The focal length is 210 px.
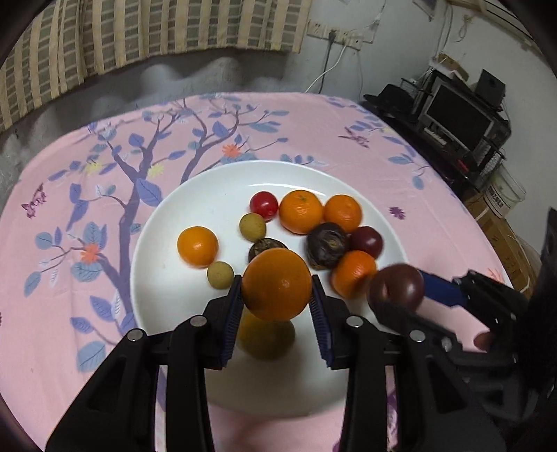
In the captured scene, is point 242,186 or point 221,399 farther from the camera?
point 242,186

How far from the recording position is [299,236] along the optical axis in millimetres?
222

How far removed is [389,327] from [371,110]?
4.123 ft

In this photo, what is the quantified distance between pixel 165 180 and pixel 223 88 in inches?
28.89

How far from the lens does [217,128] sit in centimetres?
31.2

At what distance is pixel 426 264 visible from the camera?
0.229 metres

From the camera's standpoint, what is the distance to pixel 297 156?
1.021 ft

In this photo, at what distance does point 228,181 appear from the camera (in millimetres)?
230

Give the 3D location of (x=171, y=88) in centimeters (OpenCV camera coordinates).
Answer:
(-40.6, -55.0, 63.3)

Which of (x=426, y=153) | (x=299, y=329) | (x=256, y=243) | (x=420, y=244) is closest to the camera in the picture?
(x=299, y=329)

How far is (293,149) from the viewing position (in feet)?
1.051

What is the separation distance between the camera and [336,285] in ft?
0.569

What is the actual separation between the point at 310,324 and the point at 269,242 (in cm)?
8.0

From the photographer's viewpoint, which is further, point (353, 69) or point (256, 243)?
point (353, 69)

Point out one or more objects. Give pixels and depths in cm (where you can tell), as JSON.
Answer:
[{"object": "white plate", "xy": [195, 205], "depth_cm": 20.8}, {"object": "monitor", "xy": [456, 115]}, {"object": "red cherry tomato", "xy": [264, 205], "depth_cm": 20.8}]

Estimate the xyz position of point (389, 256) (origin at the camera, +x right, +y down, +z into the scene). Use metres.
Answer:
(0.121, 0.029, 0.203)

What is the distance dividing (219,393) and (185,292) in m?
0.089

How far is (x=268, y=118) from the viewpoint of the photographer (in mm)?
371
